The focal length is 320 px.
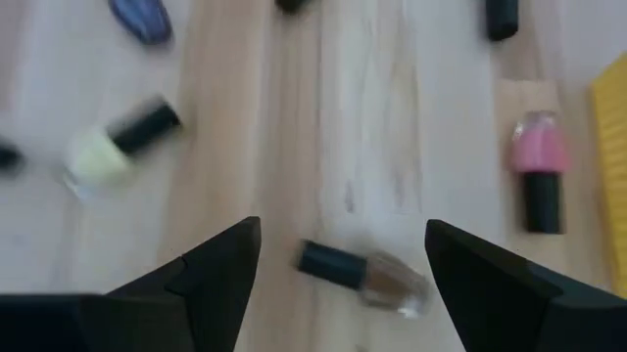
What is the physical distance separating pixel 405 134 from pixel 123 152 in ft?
0.470

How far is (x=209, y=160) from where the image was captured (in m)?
0.165

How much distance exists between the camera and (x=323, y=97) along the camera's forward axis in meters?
0.174

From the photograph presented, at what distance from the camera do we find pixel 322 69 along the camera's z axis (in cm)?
17.7

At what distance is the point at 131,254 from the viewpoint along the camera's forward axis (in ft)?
0.507

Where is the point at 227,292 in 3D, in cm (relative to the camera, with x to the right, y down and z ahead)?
(-2.1, 2.8, 7.8)

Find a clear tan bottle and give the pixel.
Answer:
(367, 277)

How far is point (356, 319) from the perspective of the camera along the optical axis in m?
0.153

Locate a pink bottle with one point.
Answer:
(538,166)

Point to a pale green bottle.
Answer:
[113,147]

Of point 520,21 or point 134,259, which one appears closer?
point 134,259

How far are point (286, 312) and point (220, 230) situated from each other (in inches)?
2.00

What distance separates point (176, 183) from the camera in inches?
6.38

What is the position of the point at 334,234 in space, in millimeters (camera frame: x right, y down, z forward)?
(10, 28, 160)

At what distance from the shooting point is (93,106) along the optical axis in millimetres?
168

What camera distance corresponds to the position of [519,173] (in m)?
0.168

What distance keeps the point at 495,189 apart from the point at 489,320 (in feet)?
0.367

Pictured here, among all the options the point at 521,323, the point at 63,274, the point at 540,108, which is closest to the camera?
the point at 521,323

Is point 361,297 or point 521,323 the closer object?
point 521,323

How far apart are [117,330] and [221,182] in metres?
0.125
